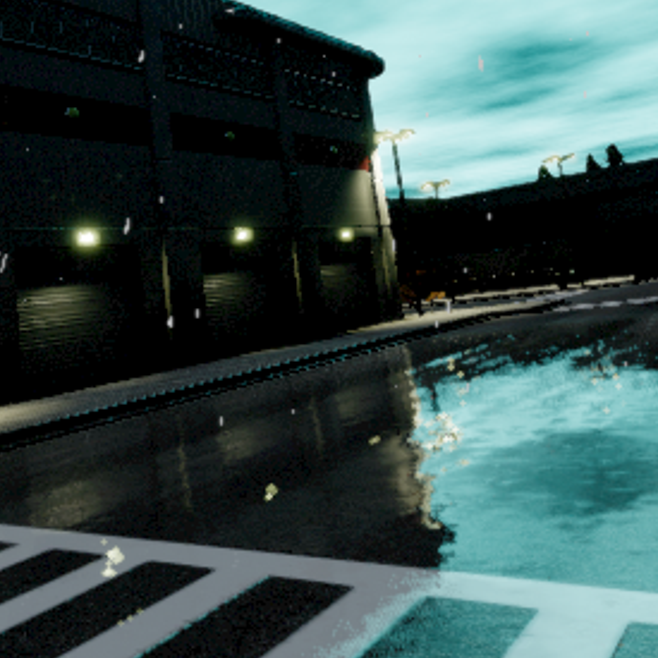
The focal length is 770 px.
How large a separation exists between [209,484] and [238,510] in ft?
4.98

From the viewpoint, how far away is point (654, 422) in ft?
35.1

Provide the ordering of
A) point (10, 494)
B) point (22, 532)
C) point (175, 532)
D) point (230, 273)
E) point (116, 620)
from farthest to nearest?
1. point (230, 273)
2. point (10, 494)
3. point (22, 532)
4. point (175, 532)
5. point (116, 620)

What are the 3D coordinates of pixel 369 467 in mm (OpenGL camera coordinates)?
(472, -1604, -10180)

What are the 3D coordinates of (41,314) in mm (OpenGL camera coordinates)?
(-8744, 568, -23219)

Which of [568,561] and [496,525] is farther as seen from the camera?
[496,525]

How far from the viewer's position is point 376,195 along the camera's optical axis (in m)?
40.1

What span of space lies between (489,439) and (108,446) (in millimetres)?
7008

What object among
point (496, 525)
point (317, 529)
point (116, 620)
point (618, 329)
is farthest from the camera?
point (618, 329)

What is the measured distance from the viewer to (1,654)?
5940mm

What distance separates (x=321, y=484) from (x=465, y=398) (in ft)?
18.5

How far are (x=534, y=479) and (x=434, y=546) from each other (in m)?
2.11

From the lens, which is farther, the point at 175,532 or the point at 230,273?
the point at 230,273

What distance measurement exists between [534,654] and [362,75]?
38.4m

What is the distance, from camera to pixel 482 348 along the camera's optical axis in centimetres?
2341

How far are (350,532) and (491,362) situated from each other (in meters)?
12.5

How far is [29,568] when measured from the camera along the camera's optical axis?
7.83 metres

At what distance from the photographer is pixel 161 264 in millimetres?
27022

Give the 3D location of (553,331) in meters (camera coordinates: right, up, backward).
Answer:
(7.23, 0.18, -25.86)

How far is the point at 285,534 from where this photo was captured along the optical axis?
7882 millimetres

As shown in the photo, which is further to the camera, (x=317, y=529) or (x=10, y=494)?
(x=10, y=494)

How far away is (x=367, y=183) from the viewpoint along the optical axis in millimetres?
39781

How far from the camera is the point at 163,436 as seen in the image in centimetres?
1463
